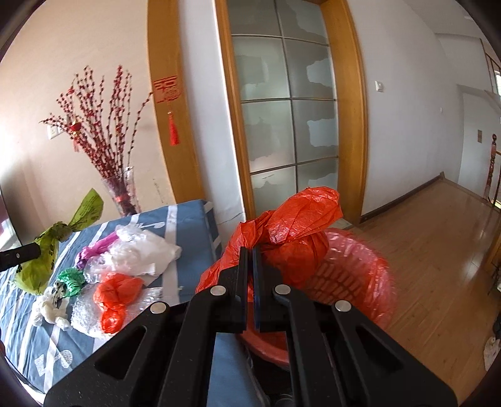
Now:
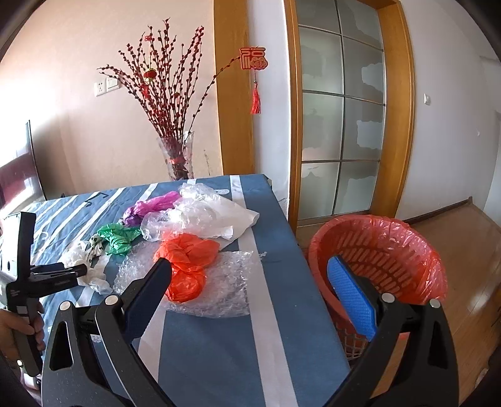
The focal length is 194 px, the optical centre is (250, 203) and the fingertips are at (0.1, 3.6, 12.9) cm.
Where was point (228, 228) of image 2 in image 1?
[151, 265]
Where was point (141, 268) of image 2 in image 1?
[88, 307]
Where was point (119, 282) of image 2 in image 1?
[74, 320]
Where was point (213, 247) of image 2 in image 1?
[136, 285]
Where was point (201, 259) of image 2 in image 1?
[128, 296]
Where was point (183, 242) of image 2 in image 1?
[116, 282]
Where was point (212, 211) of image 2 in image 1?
[137, 252]
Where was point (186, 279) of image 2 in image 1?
[113, 315]
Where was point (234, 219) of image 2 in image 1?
[158, 256]
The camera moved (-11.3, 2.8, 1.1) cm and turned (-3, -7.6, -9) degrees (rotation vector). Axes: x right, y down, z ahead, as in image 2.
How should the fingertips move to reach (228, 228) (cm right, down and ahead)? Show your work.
Match in image 1: (151, 265)
Lens distortion: too large to triangulate
Depth ≈ 31.3 cm
Right of the camera = (x - centre x) · depth / focal length = (228 - 250) · 31.3 / 194 = -3.5 cm
Down from the camera = (y - centre y) · depth / focal length = (228 - 203) · 31.3 / 194 = 4.0 cm
From the fingertips = (right, down, depth) - fingertips = (-3.5, 4.0, 31.3) - (0.1, 3.6, 12.9) = (-3.6, 0.4, 18.4) cm
Between the fingers? no
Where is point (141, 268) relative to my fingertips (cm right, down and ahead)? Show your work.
Match in image 1: (88, 307)
Lens distortion: too large to triangulate
Depth ≈ 23.6 cm
Right of the camera ≈ -15.6 cm
Down from the camera ≈ 9.3 cm
From the fingertips = (right, down, depth) - fingertips = (-15.6, 9.3, 23.6) - (0.1, 3.6, 12.9) = (-15.7, 5.7, 10.7) cm
Between the fingers? no
